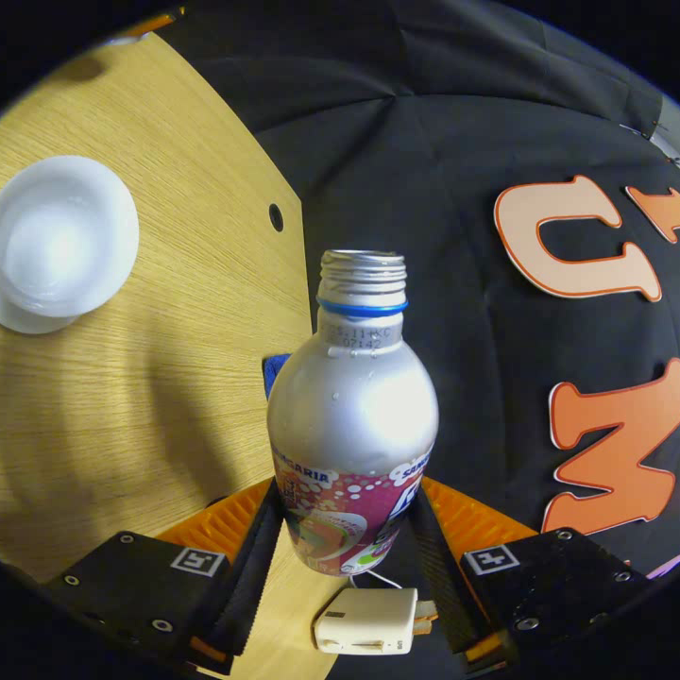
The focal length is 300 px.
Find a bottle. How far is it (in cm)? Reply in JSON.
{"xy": [353, 397], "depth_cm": 8.7}
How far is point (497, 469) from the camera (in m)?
0.394
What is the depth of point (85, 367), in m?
0.139
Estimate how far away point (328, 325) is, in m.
0.092
